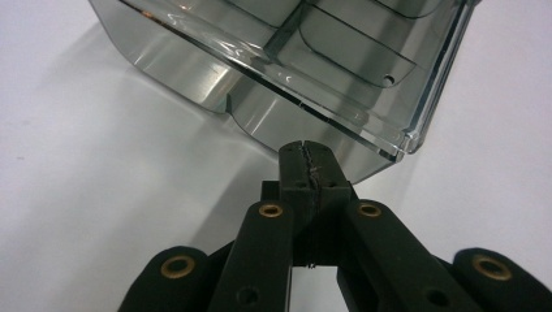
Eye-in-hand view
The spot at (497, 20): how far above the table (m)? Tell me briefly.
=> Its height is 0.000 metres.
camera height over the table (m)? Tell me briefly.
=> The camera is at 0.120 metres.
